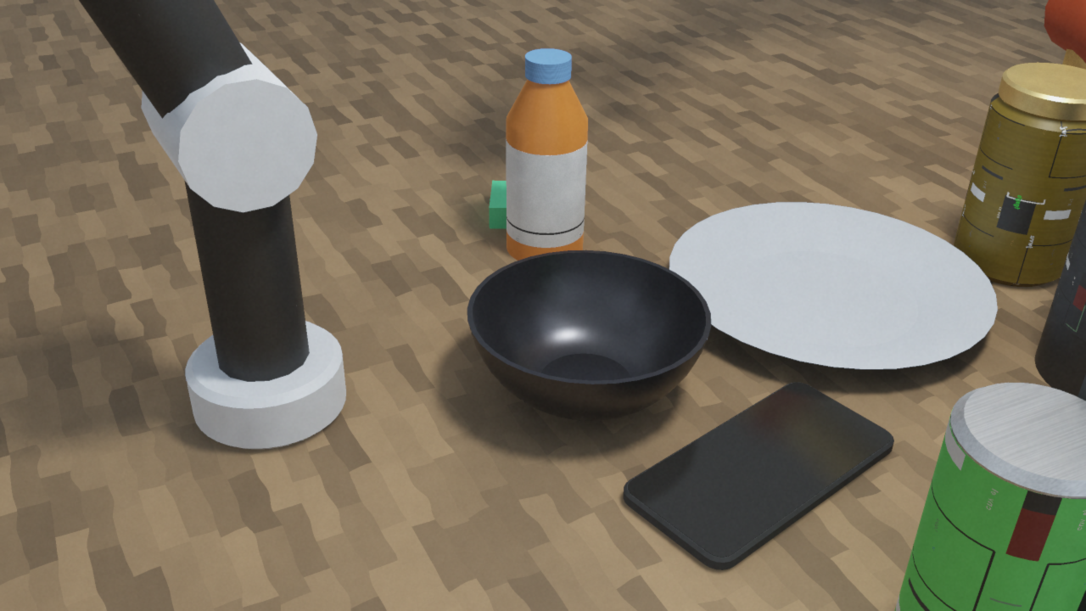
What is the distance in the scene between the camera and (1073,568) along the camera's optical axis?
39.6 centimetres

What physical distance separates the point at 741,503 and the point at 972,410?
148 millimetres

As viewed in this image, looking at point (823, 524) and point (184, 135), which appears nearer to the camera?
point (184, 135)

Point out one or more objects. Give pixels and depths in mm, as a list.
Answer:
- bottle (545, 159): 691 mm
- jar (1027, 176): 677 mm

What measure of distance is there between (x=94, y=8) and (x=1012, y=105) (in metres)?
0.536

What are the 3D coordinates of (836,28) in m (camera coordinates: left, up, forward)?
(-0.328, 0.310, 1.184)

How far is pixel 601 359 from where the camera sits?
63.6 centimetres

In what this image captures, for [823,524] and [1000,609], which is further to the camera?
[823,524]

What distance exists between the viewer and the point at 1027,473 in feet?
1.247

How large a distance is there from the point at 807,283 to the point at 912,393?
0.400 feet

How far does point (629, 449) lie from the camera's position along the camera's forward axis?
0.573m

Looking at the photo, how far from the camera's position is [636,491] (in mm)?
533

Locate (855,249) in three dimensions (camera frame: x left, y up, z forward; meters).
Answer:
(-0.221, 0.039, 0.748)

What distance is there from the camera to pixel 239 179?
0.487 metres

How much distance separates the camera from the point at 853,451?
1.845 ft

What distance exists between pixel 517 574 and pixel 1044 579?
225mm

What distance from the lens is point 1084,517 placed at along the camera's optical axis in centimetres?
38.1

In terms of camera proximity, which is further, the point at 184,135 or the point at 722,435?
the point at 722,435
